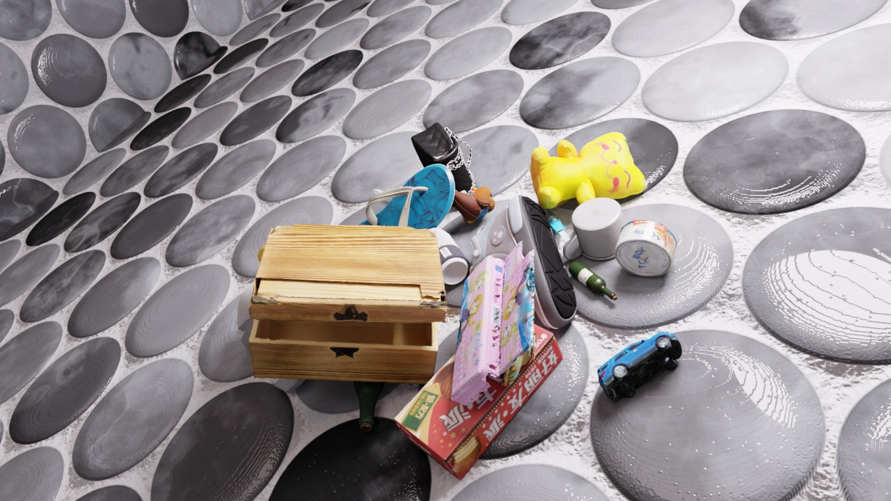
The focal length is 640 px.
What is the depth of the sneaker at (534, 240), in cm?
105.1
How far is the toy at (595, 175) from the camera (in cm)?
112.3
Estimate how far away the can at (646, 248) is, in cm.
96.4
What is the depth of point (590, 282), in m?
0.99
